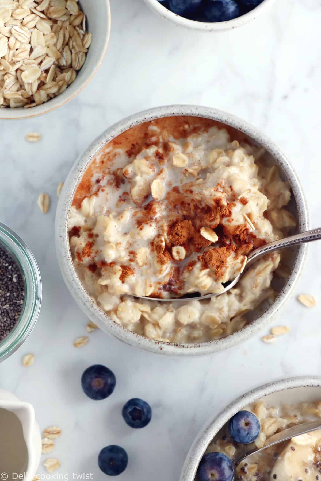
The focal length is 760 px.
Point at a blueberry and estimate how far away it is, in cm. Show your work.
Location: (98, 382)
Endpoints: (94, 364), (102, 399)
Apparent size = sqrt((102 - 94)**2 + (399 - 364)**2) = 36 px
Real size ~ 1.8 cm
Distance = focal length * real size / apparent size = 760 * 1.8 / 36 = 38.0 cm
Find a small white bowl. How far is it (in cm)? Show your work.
Location: (103, 317)
Endpoints: (76, 299), (286, 161)
Apparent size = sqrt((286 - 76)**2 + (299 - 161)**2) = 251 px
Real size ~ 11.6 cm
Distance = focal length * real size / apparent size = 760 * 11.6 / 251 = 35.1 cm
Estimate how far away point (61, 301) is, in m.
0.392
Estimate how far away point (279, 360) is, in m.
0.400
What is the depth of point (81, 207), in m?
0.361
